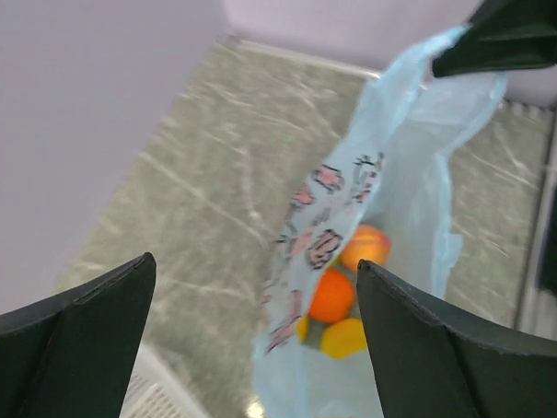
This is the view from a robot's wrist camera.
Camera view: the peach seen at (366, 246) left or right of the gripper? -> right
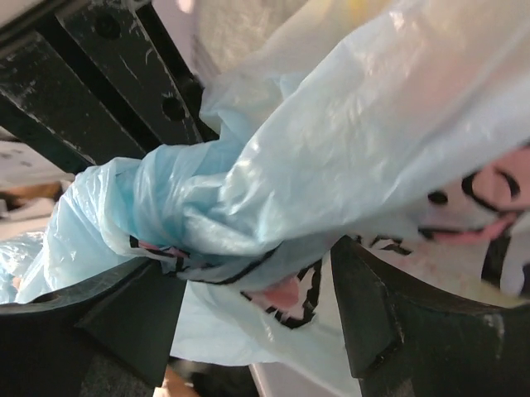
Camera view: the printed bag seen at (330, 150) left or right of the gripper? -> right
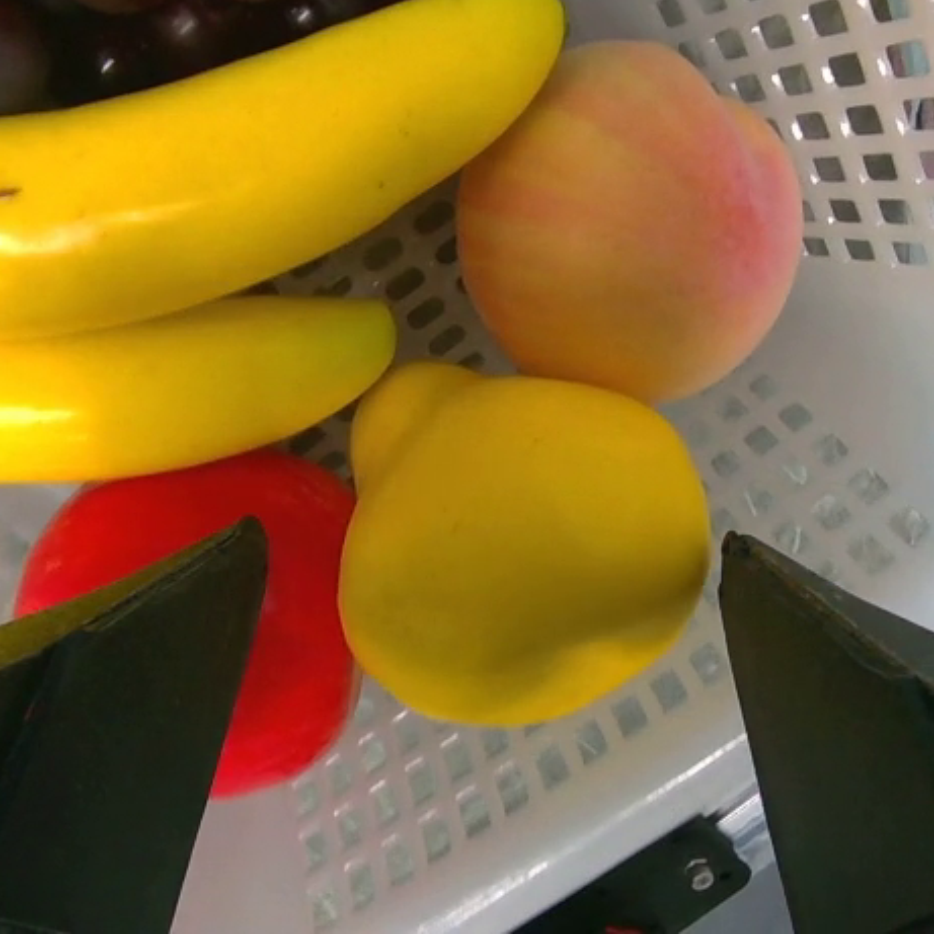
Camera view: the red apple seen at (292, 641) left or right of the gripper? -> left
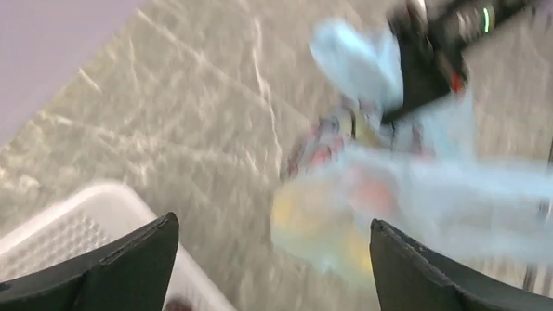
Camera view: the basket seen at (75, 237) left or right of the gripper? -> left
